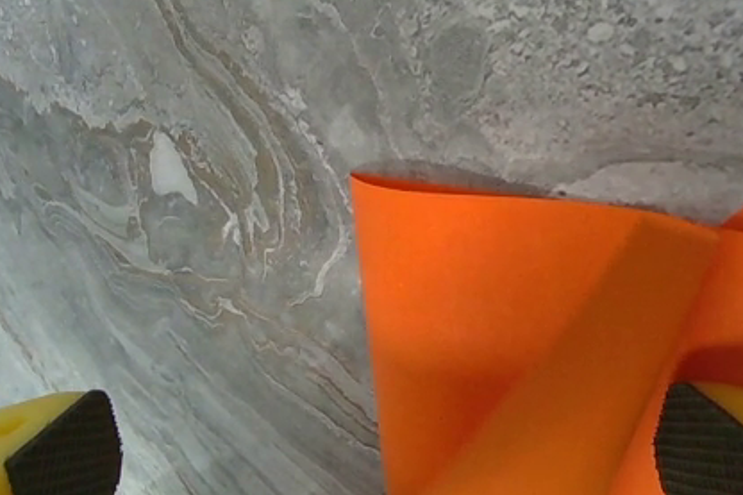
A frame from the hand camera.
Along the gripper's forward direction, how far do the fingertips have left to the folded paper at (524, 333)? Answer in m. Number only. 0.014
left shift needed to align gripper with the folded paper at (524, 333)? no
